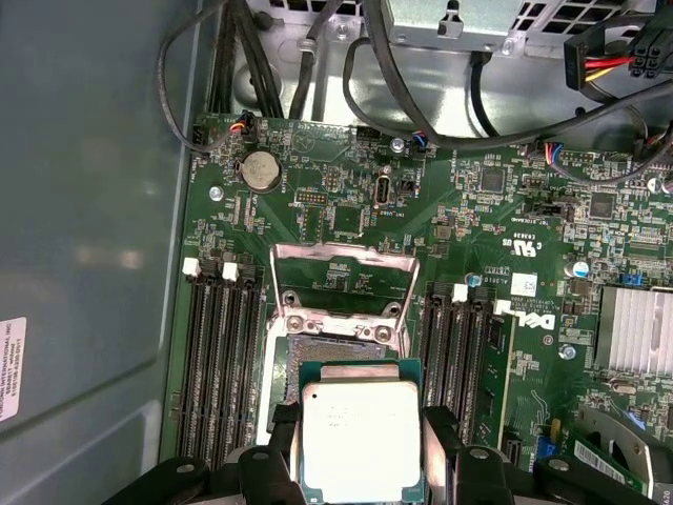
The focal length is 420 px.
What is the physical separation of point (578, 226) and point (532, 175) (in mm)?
36

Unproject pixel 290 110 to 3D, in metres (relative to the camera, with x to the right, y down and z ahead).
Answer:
(-0.026, -0.084, 0.238)

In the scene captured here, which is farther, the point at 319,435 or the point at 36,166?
the point at 319,435

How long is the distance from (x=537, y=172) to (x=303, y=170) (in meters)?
0.125

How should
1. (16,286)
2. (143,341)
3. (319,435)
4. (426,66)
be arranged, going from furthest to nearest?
(426,66) > (143,341) > (319,435) > (16,286)

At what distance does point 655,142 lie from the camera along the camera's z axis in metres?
0.211

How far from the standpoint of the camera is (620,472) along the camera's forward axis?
15.9cm

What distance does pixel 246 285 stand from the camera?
0.218 meters

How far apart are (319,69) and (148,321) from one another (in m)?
0.166

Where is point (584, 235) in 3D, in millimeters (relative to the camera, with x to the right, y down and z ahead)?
(130, -12, 217)

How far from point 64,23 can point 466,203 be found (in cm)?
18.5

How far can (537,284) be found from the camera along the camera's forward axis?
0.218 meters

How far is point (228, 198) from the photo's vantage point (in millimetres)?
226

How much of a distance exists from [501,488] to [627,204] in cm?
18.9

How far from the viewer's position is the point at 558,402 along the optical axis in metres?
0.217

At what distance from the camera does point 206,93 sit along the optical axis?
23.7 centimetres

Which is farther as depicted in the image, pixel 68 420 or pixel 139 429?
pixel 139 429

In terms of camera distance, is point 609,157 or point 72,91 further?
point 609,157

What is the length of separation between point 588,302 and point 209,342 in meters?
0.201

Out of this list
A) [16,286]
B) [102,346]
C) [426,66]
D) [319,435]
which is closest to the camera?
[16,286]

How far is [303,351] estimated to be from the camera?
21.9cm

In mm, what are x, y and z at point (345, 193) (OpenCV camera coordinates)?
(5, -35, 223)

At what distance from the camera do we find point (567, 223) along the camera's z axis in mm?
218
